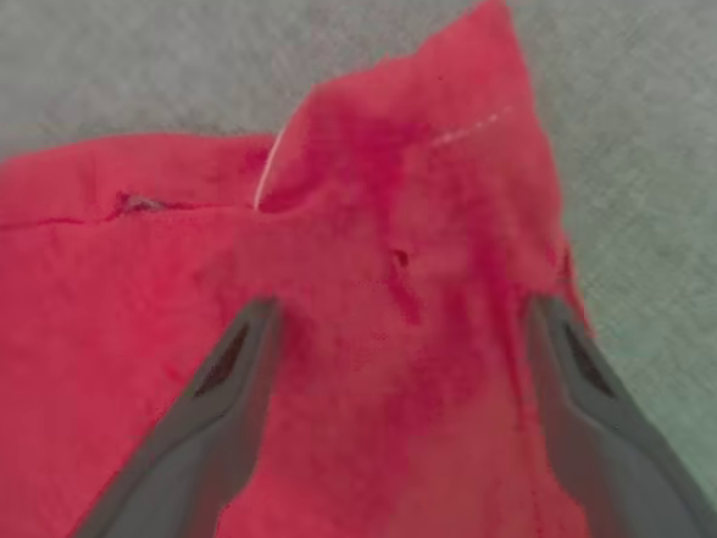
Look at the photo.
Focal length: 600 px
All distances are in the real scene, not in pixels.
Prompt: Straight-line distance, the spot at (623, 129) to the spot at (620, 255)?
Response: 25 millimeters

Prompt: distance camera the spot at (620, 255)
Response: 115 millimeters

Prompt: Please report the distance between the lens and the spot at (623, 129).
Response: 114 millimeters

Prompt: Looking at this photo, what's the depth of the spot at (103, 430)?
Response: 116 millimeters

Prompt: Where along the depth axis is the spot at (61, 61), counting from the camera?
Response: 118 millimeters

